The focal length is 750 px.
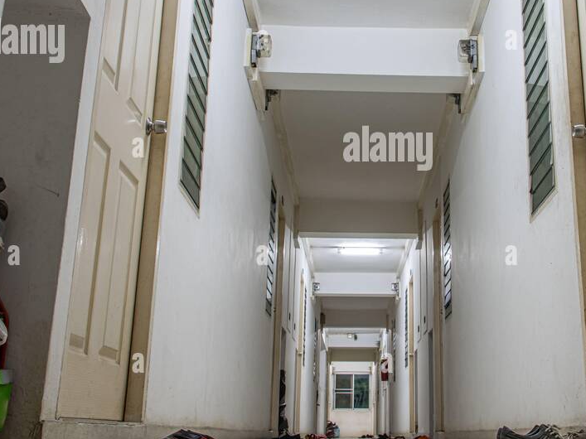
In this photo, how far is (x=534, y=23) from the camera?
4.13m

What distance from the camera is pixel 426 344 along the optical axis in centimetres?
965

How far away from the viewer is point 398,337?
15140mm

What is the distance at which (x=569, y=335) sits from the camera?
3478 millimetres

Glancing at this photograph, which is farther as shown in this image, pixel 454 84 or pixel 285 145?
pixel 285 145

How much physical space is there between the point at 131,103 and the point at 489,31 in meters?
3.19

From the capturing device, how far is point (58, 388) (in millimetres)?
2580

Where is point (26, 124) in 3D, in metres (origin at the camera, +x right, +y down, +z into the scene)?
(-0.89, -0.32, 2.63)

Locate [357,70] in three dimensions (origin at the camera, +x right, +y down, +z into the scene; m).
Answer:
(0.53, -1.22, 6.07)

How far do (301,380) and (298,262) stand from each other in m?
2.75

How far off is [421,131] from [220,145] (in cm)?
376

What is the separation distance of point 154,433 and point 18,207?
1.40 m

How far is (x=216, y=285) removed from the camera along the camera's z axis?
4968mm

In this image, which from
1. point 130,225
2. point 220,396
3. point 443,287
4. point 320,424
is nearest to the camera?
point 130,225

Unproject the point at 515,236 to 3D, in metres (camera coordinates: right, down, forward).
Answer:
(1.39, 0.11, 4.58)

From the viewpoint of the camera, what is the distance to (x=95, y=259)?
117 inches

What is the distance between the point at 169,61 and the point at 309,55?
100 inches

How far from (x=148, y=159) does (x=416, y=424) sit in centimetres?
865

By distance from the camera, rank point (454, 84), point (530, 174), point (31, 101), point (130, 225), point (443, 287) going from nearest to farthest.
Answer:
point (31, 101) < point (130, 225) < point (530, 174) < point (454, 84) < point (443, 287)

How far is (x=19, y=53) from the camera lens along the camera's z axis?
266 cm

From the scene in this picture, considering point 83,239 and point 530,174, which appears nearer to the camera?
point 83,239

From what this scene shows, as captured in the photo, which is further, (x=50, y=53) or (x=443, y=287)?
(x=443, y=287)

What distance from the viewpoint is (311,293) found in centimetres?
1512
